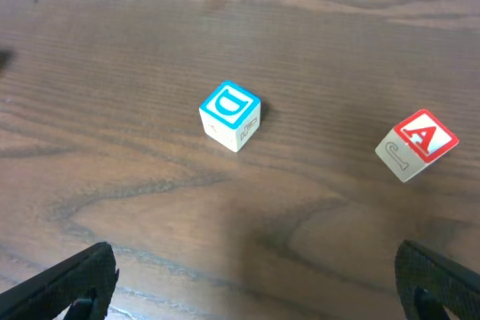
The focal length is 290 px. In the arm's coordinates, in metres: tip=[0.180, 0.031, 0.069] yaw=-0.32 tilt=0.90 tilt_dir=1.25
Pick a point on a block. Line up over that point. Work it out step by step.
Block: at (420, 139)
Where the gripper would land: (251, 282)
Error right in the picture ≈ 0.102 m
Error up in the picture ≈ 0.078 m
Picture right, in the arm's axes = (cos(yaw), sin(yaw)) = (cos(-0.32), sin(-0.32)) = (0.949, -0.315)
Picture up, in the arm's axes = (-sin(yaw), cos(yaw)) = (0.315, 0.949)
Move = error right * picture right + error up * picture up = 0.102 * (0.949, -0.315) + 0.078 * (0.315, 0.949) = (0.121, 0.042) m
New position = tip + move = (0.180, 0.031) + (0.121, 0.042) = (0.301, 0.073) m
Length of the move = sqrt(0.121^2 + 0.042^2) = 0.128 m
Lined up to begin with (within 0.02 m)? 0.128 >= 0.02, so no
